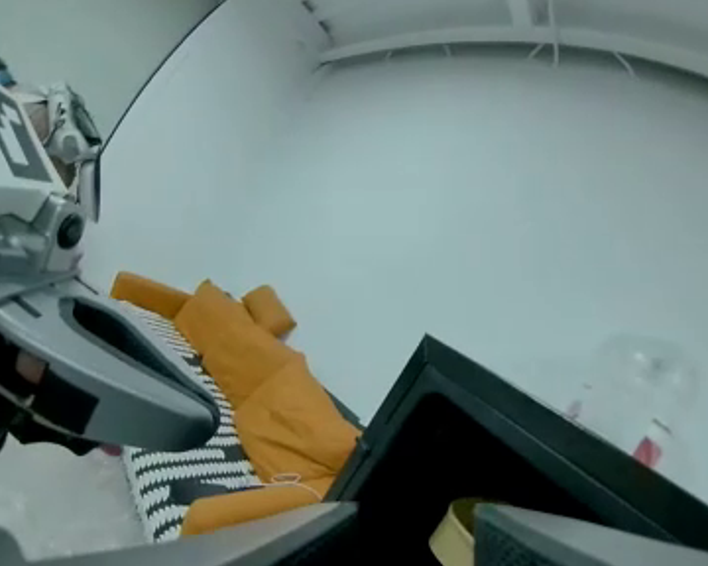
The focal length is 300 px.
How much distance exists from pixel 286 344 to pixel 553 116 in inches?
60.79

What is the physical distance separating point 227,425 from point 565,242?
1.40m

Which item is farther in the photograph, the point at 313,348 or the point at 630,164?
the point at 313,348

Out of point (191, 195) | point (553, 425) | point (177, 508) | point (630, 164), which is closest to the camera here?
point (553, 425)

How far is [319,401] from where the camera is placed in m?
1.02

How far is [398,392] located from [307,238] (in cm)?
149.9

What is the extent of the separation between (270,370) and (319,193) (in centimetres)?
105.2

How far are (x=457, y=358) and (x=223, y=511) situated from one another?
623 millimetres

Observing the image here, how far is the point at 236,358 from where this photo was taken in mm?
1297

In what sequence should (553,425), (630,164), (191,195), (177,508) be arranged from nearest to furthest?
(553,425)
(177,508)
(630,164)
(191,195)

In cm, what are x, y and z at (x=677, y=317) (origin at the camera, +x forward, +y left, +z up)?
(54.8, -92.0, -3.6)

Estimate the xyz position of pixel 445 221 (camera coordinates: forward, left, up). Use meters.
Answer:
(1.167, -0.358, 0.258)

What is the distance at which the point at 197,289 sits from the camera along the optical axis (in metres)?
1.81

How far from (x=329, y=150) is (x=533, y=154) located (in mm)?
1240

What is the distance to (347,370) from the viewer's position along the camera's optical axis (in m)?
1.17

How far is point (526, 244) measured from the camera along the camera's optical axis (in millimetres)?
927

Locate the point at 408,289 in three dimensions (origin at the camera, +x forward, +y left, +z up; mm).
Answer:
(1143, -208, -23)

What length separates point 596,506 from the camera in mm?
79

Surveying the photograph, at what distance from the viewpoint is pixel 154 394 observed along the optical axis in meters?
0.11

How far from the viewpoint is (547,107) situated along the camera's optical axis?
1108mm

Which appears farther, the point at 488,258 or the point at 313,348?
the point at 313,348

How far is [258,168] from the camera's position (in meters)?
2.34

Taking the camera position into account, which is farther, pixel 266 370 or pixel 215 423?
pixel 266 370
